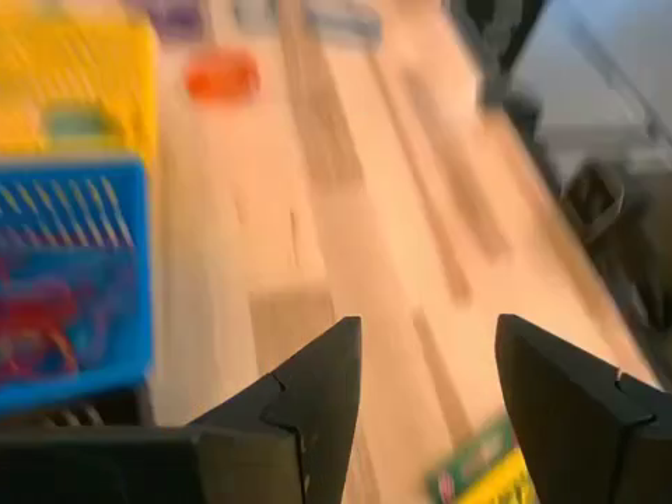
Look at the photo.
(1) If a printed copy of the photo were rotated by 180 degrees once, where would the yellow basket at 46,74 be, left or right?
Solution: right
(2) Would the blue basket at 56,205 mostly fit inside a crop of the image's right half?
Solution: no
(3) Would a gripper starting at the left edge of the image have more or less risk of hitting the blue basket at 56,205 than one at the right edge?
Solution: more
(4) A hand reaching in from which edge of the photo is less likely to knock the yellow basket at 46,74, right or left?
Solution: right
